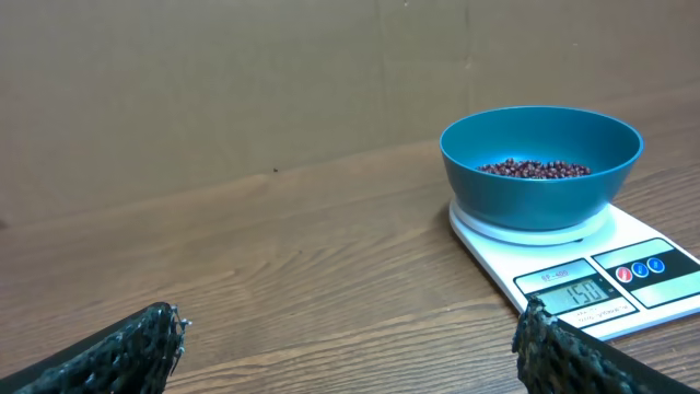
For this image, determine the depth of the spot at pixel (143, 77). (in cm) Around 51.4 centimeters.
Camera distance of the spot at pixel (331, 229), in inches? Approximately 16.9 inches.
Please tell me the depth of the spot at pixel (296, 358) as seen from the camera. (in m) 0.283 meters, roughly.
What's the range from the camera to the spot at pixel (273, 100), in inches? Close to 22.1 inches.
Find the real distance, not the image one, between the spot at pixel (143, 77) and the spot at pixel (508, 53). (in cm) Straight line: 57.5 centimeters.
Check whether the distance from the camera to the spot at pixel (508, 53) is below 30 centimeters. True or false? False
